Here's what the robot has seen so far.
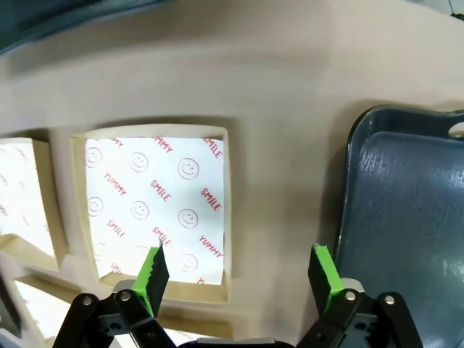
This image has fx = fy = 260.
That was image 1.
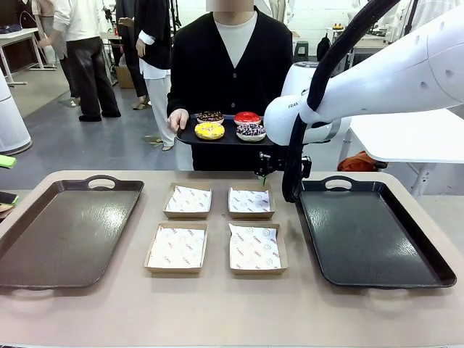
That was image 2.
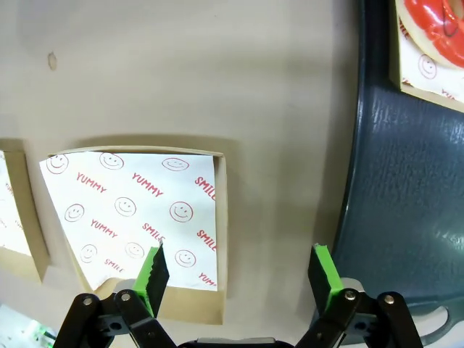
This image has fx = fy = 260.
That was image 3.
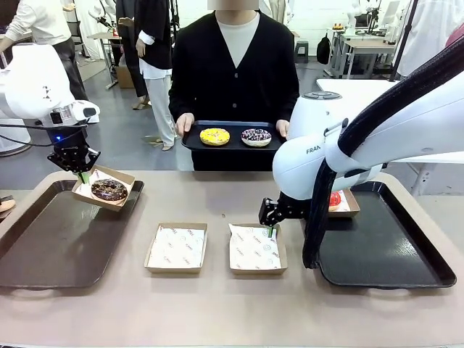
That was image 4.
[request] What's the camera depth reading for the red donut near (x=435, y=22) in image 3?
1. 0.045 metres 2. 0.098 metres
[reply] 2
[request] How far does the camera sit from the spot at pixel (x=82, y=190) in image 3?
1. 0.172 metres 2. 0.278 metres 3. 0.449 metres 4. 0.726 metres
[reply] 1
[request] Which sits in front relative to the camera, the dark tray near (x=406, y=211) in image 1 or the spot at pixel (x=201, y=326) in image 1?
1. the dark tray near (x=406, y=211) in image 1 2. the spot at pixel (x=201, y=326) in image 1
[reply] 1
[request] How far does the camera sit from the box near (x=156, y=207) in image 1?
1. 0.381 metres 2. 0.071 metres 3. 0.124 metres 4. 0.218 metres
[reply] 4
